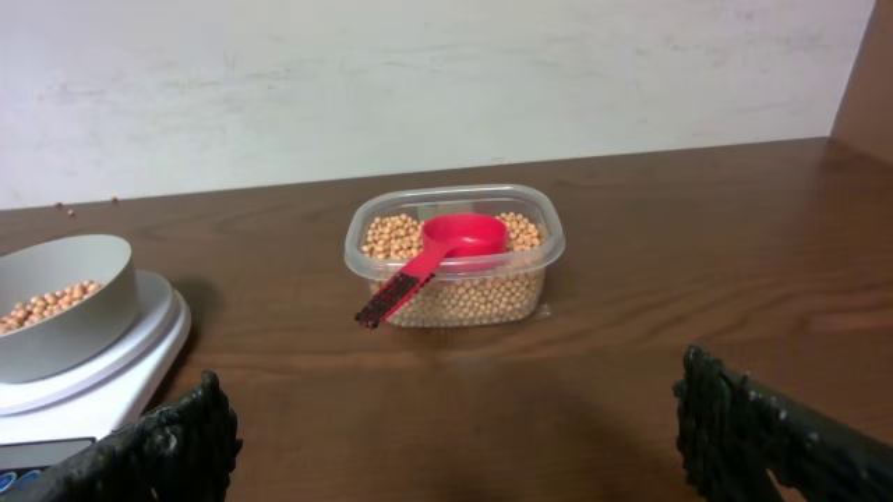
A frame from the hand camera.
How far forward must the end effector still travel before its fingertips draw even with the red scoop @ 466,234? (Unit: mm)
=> 247 mm
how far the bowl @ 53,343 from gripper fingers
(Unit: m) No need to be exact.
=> 0.30 m
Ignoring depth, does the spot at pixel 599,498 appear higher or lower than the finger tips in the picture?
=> lower
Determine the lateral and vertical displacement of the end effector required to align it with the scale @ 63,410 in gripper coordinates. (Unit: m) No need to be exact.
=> 0.24 m to the left and 0.14 m down
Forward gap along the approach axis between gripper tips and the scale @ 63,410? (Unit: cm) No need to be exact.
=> 14 cm
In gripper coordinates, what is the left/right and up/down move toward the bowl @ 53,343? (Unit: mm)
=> 237 mm to the left and 94 mm down
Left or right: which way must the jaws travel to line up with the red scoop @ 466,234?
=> right
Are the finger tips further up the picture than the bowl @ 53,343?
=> no
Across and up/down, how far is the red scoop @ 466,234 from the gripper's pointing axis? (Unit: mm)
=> 17 mm to the right and 63 mm down
